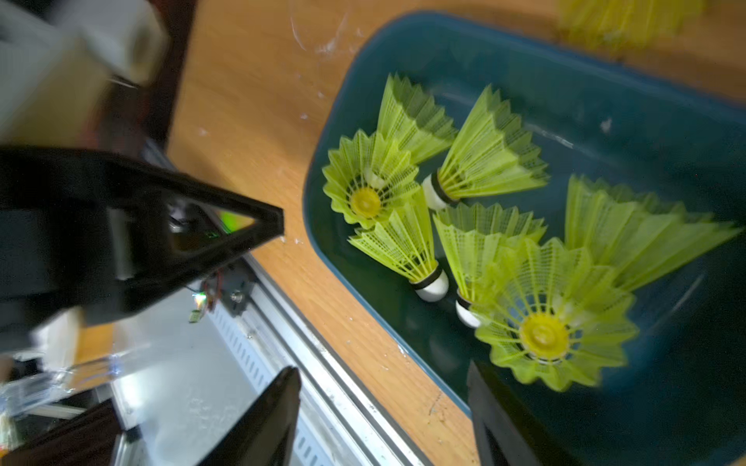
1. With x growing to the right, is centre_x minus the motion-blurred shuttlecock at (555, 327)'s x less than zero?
yes
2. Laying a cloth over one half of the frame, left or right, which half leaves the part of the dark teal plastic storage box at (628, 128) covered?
right
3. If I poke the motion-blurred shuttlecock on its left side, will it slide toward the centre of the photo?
no
